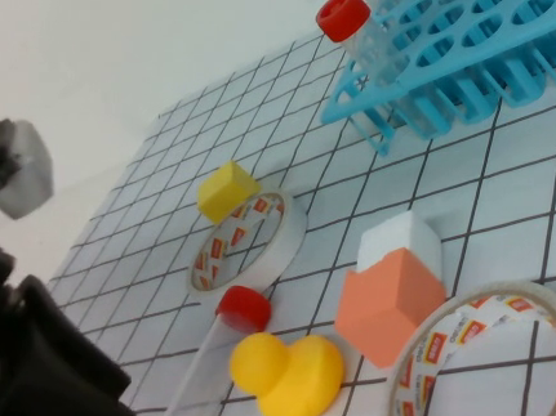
Give your best guess for how wide the yellow block is.
Answer: approximately 4.5 centimeters
Is the yellow block nearer to the camera than the tape roll, or the other way round?
Answer: the tape roll
